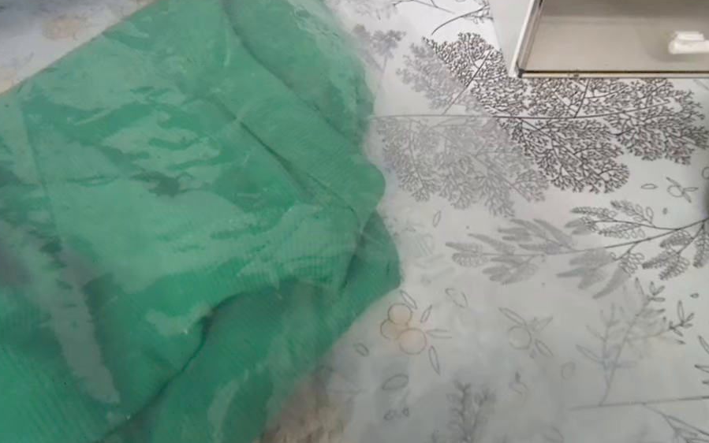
(1) Camera-to-pixel [676, 115] range? Give it in cm. Leave out the unit.
Solution: 24.1
(2) Please report the distance between the lens and pixel [32, 330]. Give it in cm. Leave out the unit.
Solution: 15.7
(3) How far is pixel [32, 330] from pixel [559, 300]? Give it in cm. Leave out the unit.
Solution: 16.9
(4) Is pixel [559, 300] less than 40 cm out from the lens? Yes or no?
Solution: yes
(5) What is the depth value of pixel [547, 351]? Give it in cm. Leave out the unit.
Solution: 18.2
(6) Camera distance of pixel [600, 342]? Give it in cm. Leave out the unit.
Solution: 18.4
